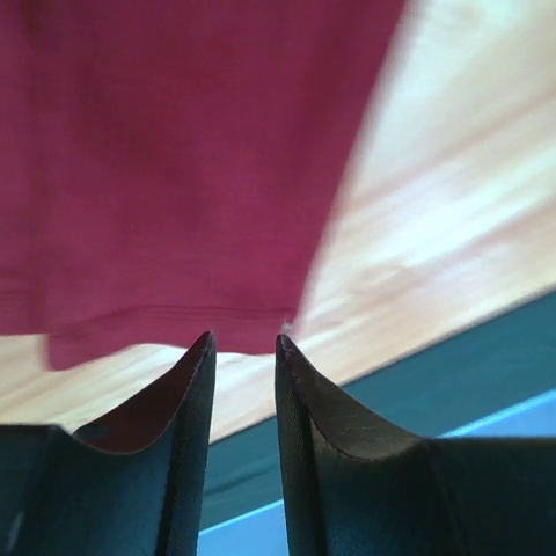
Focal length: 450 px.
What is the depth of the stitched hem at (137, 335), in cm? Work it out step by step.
Real size ≈ 11.6 cm
Opposite edges: (48, 343), (283, 324)
Apparent size = √((283 − 48)² + (343 − 324)²) = 236 px
Distance = focal length × real size ÷ apparent size = 450 × 11.6 ÷ 236 = 22.1 cm
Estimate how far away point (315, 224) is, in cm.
19.4
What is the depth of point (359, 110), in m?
0.161
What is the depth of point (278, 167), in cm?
17.2
